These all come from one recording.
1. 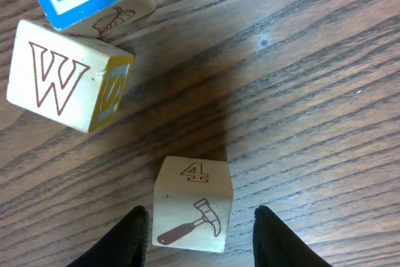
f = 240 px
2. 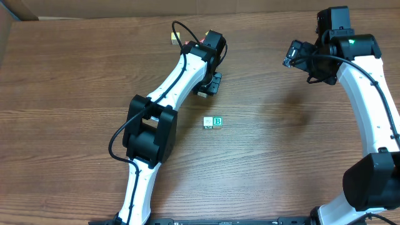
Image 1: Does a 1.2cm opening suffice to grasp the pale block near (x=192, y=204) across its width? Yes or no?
no
